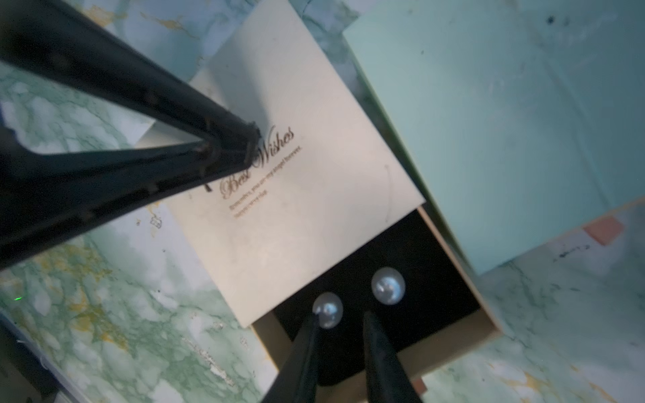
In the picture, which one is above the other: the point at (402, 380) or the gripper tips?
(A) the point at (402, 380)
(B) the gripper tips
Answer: (B)
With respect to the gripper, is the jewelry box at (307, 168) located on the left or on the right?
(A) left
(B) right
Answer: (A)
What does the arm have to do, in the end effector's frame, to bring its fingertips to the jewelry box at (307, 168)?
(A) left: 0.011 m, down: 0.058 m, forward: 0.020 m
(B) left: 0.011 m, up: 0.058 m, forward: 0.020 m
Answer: (B)
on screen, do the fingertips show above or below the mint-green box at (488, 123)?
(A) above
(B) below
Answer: (B)
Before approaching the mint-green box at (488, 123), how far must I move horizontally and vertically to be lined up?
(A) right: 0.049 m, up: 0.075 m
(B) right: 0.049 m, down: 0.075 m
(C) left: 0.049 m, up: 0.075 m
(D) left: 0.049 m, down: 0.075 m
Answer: (A)
